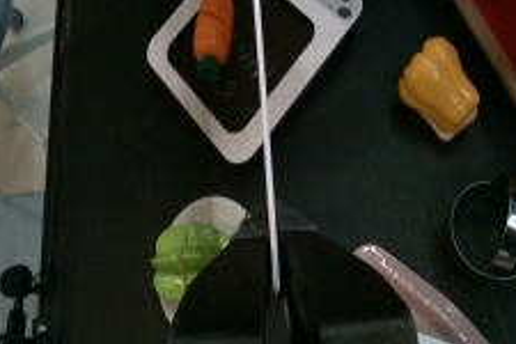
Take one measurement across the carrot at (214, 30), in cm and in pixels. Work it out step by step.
Real size ~ 3.1 cm
Edges: (197, 28), (233, 33)
Size in pixels = sqrt((233 - 197)**2 + (33 - 28)**2) = 36 px
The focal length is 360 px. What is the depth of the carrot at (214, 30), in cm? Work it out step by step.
Distance = focal length * real size / size in pixels = 360 * 3.1 / 36 = 31.0 cm
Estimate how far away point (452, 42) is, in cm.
31.9
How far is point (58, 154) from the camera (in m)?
0.37
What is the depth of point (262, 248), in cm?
10.5
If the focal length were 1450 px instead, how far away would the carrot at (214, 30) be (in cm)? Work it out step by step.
Distance = focal length * real size / size in pixels = 1450 * 3.1 / 36 = 124.9 cm
